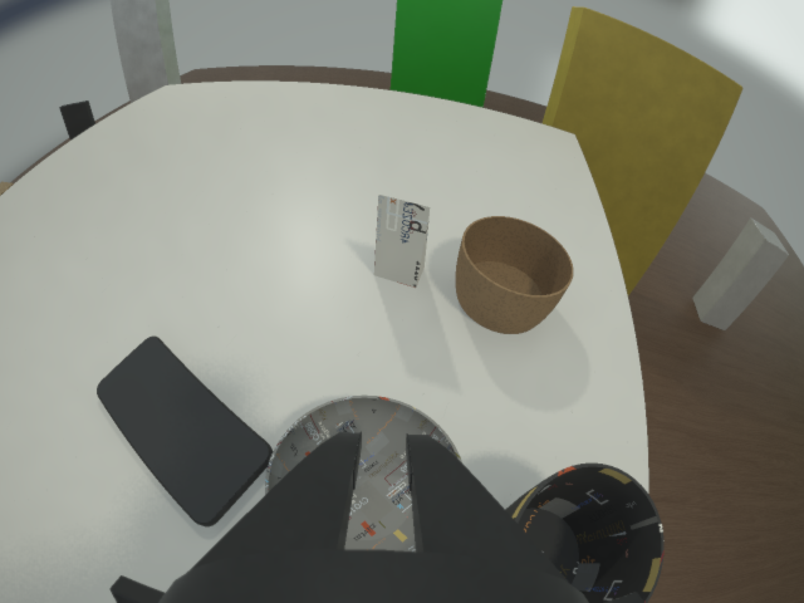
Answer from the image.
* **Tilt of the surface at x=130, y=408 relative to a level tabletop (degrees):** 0
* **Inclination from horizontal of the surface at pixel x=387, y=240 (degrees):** 90
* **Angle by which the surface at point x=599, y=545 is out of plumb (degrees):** 9
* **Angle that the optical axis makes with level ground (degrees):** 49
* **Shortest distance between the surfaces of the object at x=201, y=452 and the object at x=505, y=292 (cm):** 19
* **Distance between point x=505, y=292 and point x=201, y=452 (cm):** 25
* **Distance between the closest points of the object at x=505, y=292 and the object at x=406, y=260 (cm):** 3
